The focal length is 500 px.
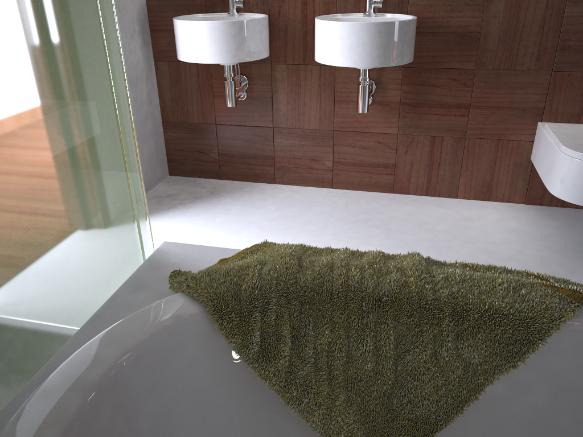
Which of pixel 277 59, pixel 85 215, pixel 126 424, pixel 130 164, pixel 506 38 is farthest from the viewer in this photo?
pixel 277 59

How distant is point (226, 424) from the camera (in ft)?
3.31

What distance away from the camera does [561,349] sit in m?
0.91

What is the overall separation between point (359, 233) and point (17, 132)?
5.35ft

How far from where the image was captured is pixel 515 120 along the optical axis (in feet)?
7.56

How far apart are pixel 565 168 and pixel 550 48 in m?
0.59

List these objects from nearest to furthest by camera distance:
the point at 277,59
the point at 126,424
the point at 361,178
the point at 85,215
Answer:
the point at 126,424
the point at 85,215
the point at 277,59
the point at 361,178

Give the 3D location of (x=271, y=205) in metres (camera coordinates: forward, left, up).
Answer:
(2.50, 0.10, 0.06)

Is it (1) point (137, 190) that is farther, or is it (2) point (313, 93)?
(2) point (313, 93)

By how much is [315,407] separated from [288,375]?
0.27 feet

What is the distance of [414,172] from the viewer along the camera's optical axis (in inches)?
99.6

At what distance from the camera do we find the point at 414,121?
95.2 inches

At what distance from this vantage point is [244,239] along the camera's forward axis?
2196 millimetres

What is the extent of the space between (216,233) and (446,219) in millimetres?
1057

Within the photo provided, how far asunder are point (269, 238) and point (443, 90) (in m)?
1.05

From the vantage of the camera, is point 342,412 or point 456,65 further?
point 456,65

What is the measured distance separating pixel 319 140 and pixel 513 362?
1.81 meters

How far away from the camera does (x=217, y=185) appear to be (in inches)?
108

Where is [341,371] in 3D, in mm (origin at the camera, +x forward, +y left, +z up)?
(985, -97, -299)

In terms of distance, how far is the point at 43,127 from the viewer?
83 cm

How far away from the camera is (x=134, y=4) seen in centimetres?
239

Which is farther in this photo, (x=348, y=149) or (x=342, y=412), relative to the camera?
(x=348, y=149)

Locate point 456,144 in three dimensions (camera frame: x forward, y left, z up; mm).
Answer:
(2418, -789, 353)
